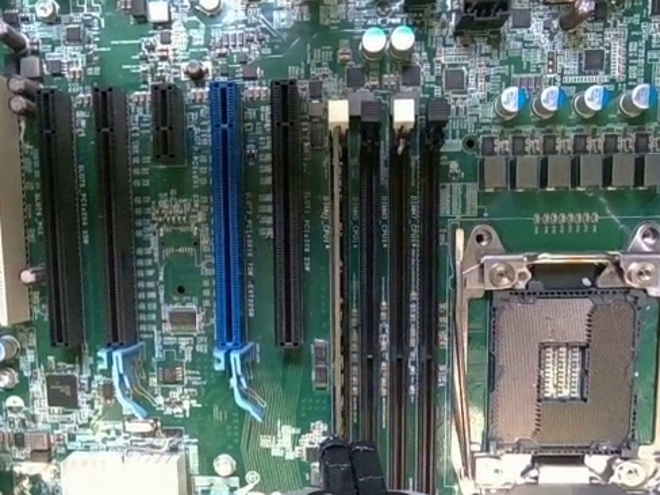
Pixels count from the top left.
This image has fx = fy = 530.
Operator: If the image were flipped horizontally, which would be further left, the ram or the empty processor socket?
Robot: the empty processor socket
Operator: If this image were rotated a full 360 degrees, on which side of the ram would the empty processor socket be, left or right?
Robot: right
